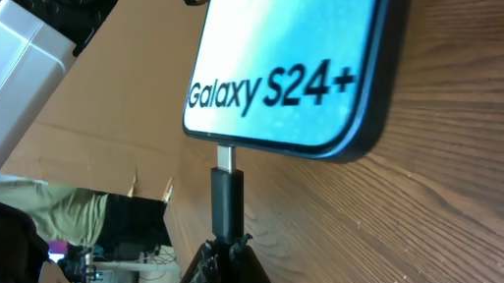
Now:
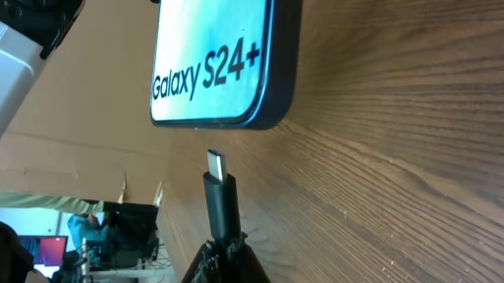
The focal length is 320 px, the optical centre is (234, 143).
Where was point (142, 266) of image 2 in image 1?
[144, 260]
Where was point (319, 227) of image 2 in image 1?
[331, 235]
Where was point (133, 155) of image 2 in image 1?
[145, 150]
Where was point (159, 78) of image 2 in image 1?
[199, 85]
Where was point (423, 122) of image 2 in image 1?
[446, 138]
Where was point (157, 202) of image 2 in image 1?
[166, 199]
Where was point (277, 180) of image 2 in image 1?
[290, 185]
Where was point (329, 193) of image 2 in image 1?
[343, 202]
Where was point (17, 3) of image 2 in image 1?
[54, 0]
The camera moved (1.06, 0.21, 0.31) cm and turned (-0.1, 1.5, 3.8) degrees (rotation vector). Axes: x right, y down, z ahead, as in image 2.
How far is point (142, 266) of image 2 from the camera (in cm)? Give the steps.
Match in image 1: (144, 260)
Lens distortion: small
Without the rotation = (144, 260) rotated by (0.1, -1.5, -3.8) degrees = (143, 266)
Shift in x = 143 - 142 = 1 px, too small to triangulate
Estimated depth ≈ 323.4 cm
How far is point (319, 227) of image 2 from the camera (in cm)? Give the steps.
Match in image 1: (331, 235)
Lens distortion: small
Without the rotation = (331, 235) rotated by (0.1, -1.5, -3.8) degrees = (328, 227)
Shift in x = 328 - 319 = 9 px, too small to triangulate
Estimated depth ≈ 35.3 cm
